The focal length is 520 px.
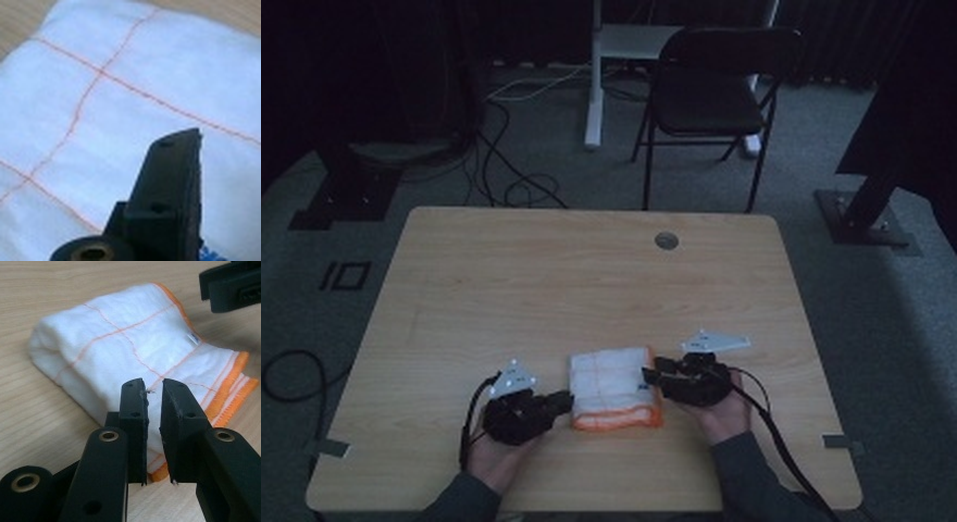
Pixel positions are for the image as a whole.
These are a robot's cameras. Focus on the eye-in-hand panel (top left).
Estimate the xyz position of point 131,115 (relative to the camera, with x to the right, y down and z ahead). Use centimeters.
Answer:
(0.1, -0.5, 17.3)

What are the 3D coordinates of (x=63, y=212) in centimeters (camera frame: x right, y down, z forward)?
(-2.0, 2.5, 16.4)

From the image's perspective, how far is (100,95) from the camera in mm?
182

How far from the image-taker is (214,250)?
136 mm

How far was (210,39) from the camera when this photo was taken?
0.564 feet

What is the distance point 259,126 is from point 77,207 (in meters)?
0.061

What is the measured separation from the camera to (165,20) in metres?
0.184

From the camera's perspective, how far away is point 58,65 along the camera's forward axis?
0.194m

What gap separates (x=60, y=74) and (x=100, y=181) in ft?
0.156

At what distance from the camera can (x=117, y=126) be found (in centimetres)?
17.3

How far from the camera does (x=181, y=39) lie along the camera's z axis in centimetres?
17.8

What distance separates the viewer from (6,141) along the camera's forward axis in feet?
0.618

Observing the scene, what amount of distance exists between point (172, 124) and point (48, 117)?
0.152 feet

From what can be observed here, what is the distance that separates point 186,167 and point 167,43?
0.330ft

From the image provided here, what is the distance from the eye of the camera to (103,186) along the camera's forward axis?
16.4 centimetres

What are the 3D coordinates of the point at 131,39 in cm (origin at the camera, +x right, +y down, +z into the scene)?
(0.1, -3.2, 18.7)
